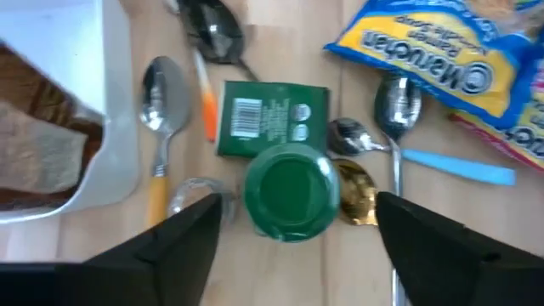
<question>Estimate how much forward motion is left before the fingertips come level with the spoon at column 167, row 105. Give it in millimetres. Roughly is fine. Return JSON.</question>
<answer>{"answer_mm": 123}</answer>
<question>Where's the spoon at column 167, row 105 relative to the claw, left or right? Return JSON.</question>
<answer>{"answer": "left"}</answer>
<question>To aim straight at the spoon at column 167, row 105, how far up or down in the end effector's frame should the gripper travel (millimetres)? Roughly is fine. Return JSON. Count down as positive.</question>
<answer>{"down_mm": -18}</answer>
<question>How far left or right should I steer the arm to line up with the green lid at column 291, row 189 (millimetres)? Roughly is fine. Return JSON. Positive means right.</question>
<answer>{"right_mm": -2}</answer>
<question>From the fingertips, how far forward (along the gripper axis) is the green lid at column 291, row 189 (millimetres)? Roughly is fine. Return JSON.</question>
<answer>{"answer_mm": 14}</answer>
